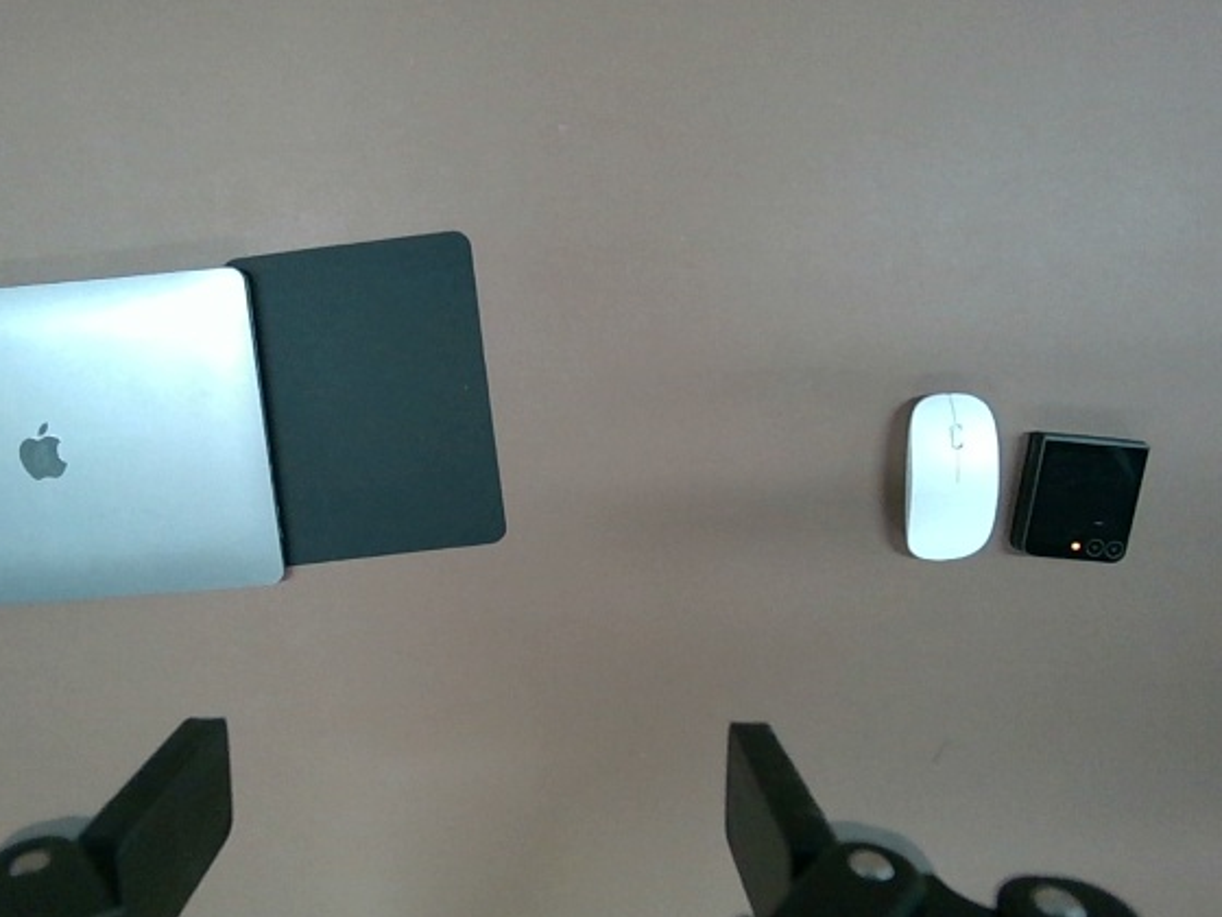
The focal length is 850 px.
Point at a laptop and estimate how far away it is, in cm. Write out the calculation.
Location: (51, 442)
Endpoints: (33, 287), (60, 598)
Apparent span = √((60 − 33)² + (598 − 287)²) = 312 px
Physical span ≈ 21.1 cm
Depth = focal length × physical span ÷ apparent span = 850 × 21.1 ÷ 312 = 57.5 cm
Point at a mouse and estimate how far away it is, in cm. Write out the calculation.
Location: (952, 435)
Endpoints: (952, 394), (952, 557)
Apparent span = 557 − 394 = 163 px
Physical span ≈ 11.0 cm
Depth = focal length × physical span ÷ apparent span = 850 × 11.0 ÷ 163 = 57.4 cm
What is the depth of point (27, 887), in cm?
10.4
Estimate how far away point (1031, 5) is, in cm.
52.6
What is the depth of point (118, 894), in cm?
11.6
